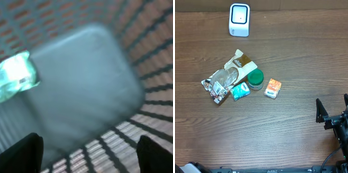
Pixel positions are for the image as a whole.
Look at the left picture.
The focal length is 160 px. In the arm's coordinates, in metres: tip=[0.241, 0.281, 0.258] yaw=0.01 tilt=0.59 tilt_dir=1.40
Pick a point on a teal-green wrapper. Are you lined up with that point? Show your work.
Teal-green wrapper: at (4, 79)
Where the gripper would land: (75, 116)
Gap right in the picture ~ -0.139 m
Gap up in the picture ~ 0.073 m
Picture right, in the arm's axes = (cos(yaw), sin(yaw)) = (cos(0.01), sin(0.01)) = (1.000, 0.010)
Picture up, in the arm's axes = (-sin(yaw), cos(yaw)) = (-0.010, 1.000)
Move = gap right * picture right + gap up * picture up = -0.139 * (1.000, 0.010) + 0.073 * (-0.010, 1.000) = (-0.140, 0.072) m
Target = tip + move = (0.241, 0.281) + (-0.140, 0.072) = (0.101, 0.353) m
Distance to move = sqrt((-0.140)**2 + 0.072**2) = 0.157 m
Lined up (within 0.02 m)? 0.157 >= 0.02, so no
